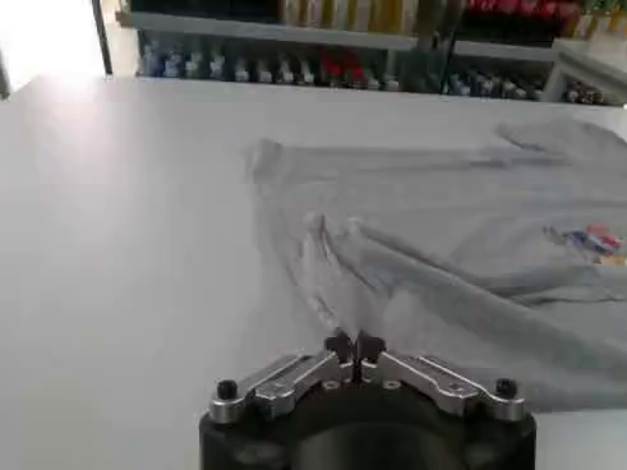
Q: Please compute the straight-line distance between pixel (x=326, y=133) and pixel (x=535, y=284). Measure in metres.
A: 0.298 meters
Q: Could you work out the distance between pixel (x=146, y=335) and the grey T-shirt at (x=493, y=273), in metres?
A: 0.248 meters
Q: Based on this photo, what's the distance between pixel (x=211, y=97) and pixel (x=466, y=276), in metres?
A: 0.423 meters
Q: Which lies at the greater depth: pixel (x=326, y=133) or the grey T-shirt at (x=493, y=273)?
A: pixel (x=326, y=133)
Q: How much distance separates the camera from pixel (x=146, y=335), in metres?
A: 0.255 meters
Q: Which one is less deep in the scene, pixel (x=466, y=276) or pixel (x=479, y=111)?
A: pixel (x=466, y=276)
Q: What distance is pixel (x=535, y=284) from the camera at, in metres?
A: 0.316 meters
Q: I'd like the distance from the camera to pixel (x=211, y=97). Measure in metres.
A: 0.572 meters
